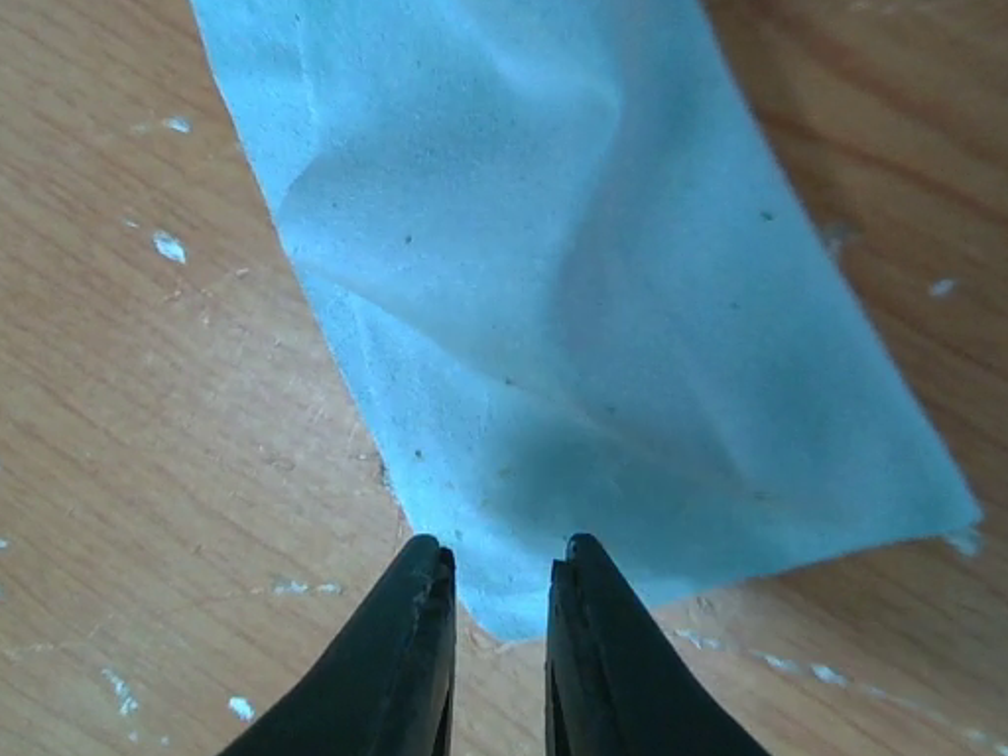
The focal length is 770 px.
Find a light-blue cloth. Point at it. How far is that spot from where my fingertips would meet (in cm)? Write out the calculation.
Where the fingertips would meet: at (503, 564), depth ~ 9.6 cm
Light-blue cloth: at (595, 329), depth ~ 9.0 cm
Ahead = object depth - fingertip depth = 9.0 - 9.6 = -0.6 cm
Right of the fingertips ~ 1.1 cm
Down from the fingertips ~ -2.9 cm
Total distance = sqrt(ahead**2 + right**2 + down**2) = sqrt((-0.6)**2 + 1.1**2 + (-2.9)**2) = 3.2 cm
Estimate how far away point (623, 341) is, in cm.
9.0
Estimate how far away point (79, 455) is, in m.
0.130
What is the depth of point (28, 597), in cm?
14.2
